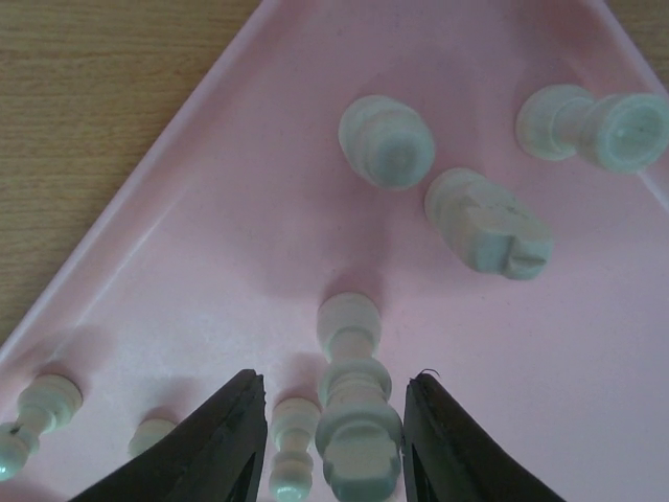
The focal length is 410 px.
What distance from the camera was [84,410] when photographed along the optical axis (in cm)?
12.8

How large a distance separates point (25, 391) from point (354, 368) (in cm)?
10.0

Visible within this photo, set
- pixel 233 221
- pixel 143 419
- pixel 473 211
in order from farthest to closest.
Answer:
pixel 143 419 → pixel 233 221 → pixel 473 211

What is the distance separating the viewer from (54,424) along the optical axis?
117 mm

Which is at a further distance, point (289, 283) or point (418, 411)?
point (289, 283)

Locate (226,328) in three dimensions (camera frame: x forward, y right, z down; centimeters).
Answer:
(11.8, -3.1, 2.3)

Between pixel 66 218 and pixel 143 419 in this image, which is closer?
pixel 66 218

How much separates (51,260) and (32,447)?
0.162 ft

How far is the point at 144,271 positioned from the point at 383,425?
0.248 ft

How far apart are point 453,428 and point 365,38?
0.266ft

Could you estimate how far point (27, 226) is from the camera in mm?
108

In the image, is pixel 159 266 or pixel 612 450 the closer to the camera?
pixel 159 266

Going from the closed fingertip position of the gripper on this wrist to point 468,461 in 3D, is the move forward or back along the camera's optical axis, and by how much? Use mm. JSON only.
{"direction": "back", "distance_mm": 39}

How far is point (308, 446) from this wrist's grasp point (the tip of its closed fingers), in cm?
4.3

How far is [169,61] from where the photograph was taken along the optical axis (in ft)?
0.310

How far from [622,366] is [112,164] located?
158 mm

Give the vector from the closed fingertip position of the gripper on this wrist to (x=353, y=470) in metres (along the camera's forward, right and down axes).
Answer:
(-0.028, 0.002, 0.003)

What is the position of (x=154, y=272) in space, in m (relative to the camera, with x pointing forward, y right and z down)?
(0.111, -0.049, 0.006)

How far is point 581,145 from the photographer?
0.076 meters

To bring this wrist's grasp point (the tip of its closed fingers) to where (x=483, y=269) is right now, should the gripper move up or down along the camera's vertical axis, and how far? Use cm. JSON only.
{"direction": "up", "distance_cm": 3.0}

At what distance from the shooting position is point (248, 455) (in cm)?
8.0

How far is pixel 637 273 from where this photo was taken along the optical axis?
11.3cm

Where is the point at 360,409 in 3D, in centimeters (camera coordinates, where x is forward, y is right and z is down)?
(7.3, 0.4, 2.8)

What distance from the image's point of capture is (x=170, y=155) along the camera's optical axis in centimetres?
9.1

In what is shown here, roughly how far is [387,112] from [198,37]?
5.5 centimetres

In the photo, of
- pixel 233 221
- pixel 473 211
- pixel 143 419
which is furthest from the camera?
pixel 143 419

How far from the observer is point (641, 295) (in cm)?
11.6
